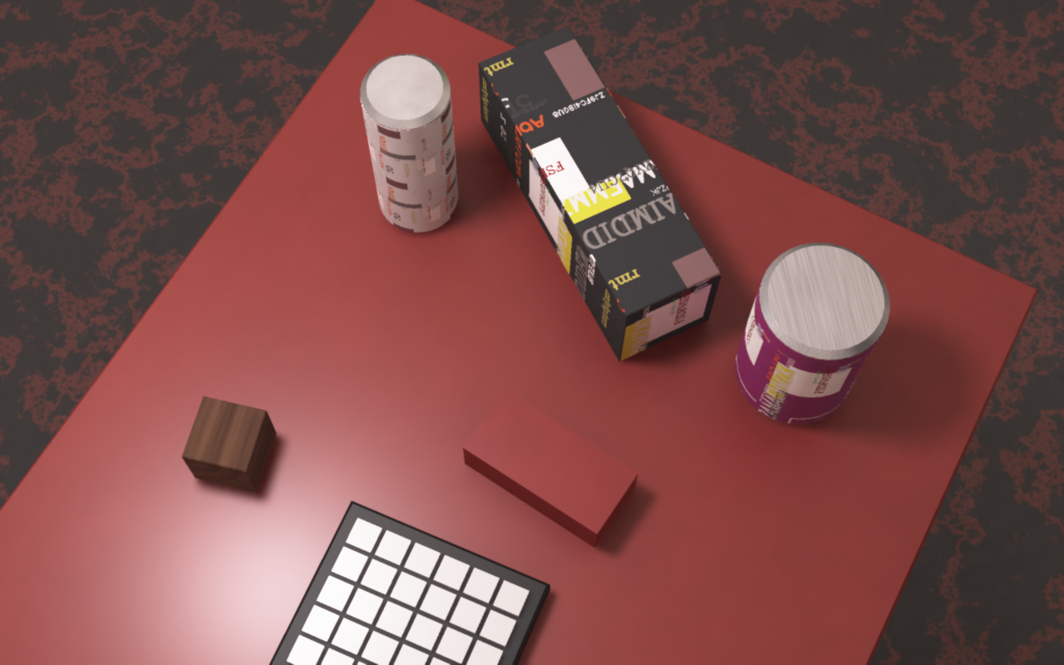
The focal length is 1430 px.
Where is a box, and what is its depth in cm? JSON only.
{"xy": [597, 194], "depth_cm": 88.4}
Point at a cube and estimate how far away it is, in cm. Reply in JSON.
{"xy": [229, 444], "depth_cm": 84.6}
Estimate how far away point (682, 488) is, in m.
0.878
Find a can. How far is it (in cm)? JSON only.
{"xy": [411, 141], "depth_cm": 84.3}
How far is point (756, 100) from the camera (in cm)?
194.3
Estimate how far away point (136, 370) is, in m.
0.908
